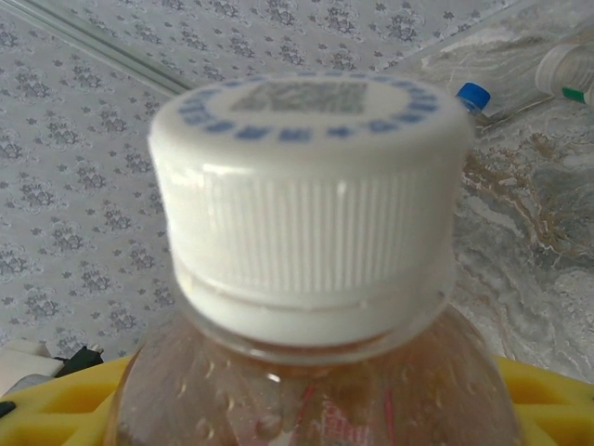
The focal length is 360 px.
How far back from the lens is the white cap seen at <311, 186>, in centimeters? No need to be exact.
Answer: 5
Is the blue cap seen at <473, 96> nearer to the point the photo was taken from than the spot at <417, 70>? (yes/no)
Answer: Yes.
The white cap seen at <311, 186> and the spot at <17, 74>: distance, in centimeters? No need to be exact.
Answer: 76
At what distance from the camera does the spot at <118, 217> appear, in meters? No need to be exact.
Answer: 0.67
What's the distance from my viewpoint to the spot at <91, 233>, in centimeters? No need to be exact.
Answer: 64
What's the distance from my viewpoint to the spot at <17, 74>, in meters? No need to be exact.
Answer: 0.59
